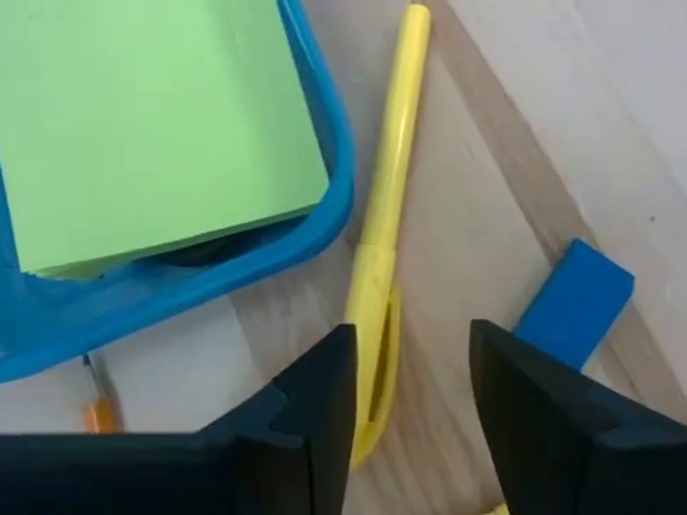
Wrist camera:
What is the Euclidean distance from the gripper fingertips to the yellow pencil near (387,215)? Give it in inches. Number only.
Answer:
1.6
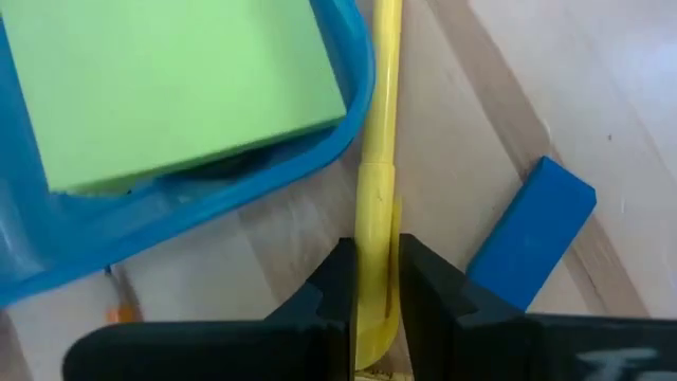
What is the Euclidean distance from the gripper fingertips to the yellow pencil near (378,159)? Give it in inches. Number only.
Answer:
1.2
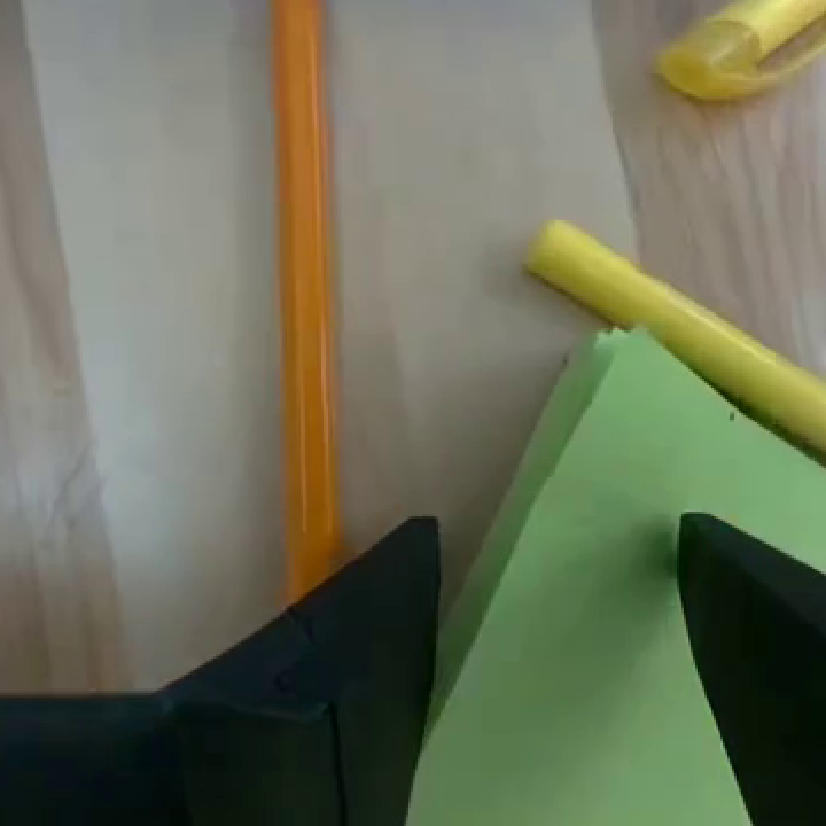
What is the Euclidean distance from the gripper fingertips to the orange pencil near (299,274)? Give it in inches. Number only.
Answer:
2.2
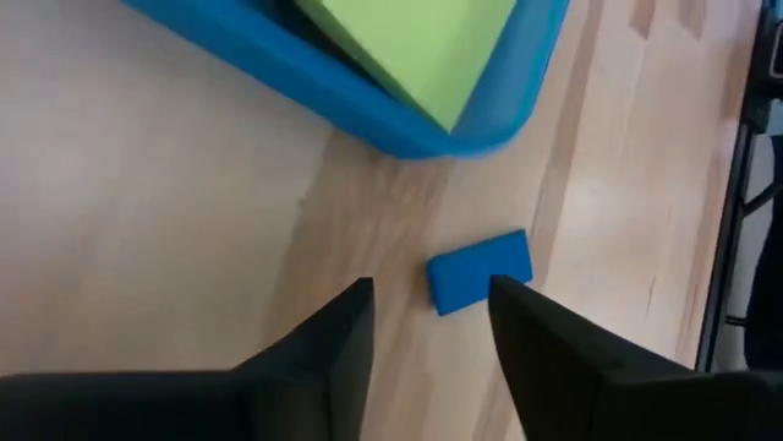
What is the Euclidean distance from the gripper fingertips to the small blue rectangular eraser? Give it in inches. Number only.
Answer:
1.8
